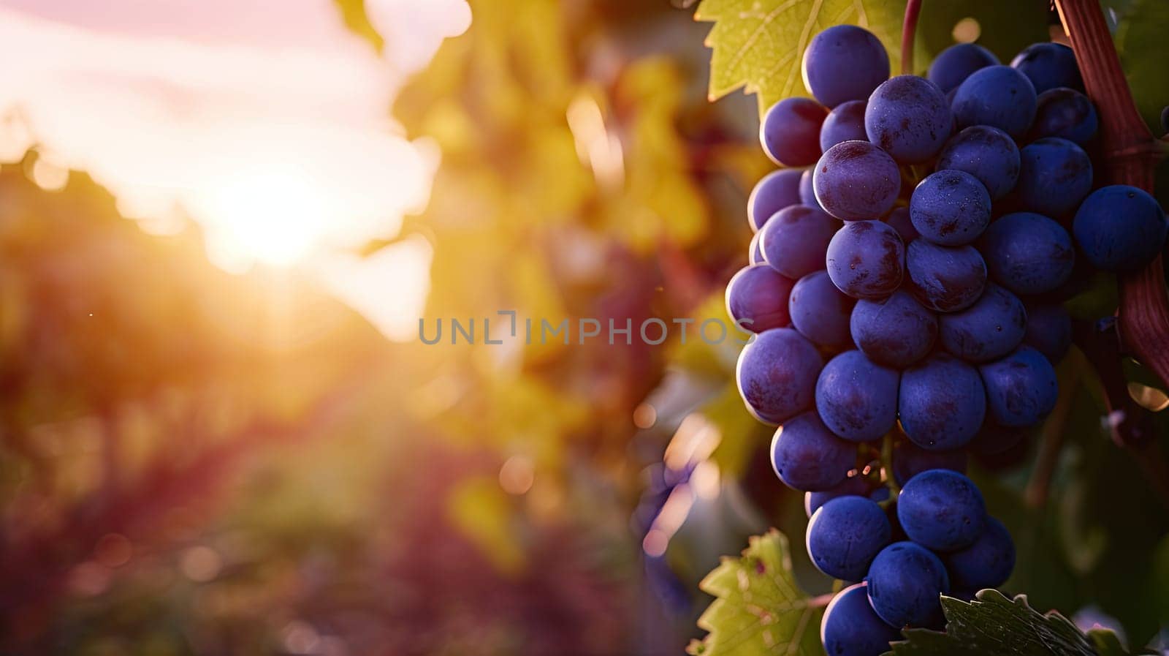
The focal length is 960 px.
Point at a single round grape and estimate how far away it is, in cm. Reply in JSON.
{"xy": [777, 374], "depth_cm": 17.9}
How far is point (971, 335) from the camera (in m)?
0.17
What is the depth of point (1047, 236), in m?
0.17
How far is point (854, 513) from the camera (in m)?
0.18
